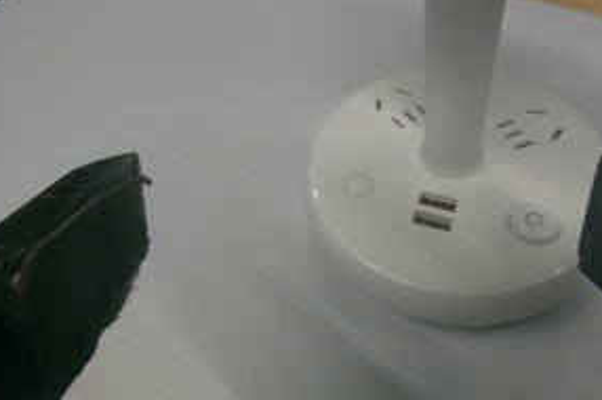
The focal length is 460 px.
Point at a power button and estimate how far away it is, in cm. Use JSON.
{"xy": [535, 224], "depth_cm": 15.3}
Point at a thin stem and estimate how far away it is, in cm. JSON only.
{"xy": [464, 22], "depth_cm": 12.7}
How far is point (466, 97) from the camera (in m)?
0.147
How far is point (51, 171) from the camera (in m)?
0.252
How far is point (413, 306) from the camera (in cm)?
15.3
